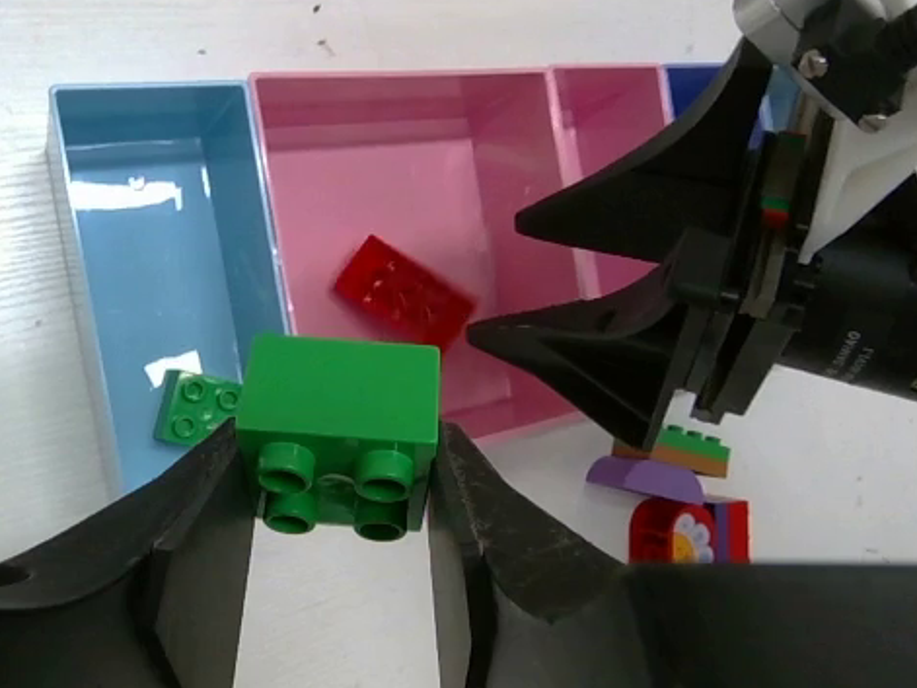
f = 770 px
Query: If you spun the picture half a turn, which of the green lego near (337, 421) or the red lego near (380, 281) would sit higher in the frame?
Result: the green lego
Query: Sorting objects by depth in ascending order, with depth measured from the camera, which comes first, the green lego near (337, 421) or the red lego near (380, 281)?
Result: the green lego
Query: If your eyes travel down the frame, which of the red lego near (380, 281) or the green lego near (337, 421) is the final one they meet?
Result: the green lego
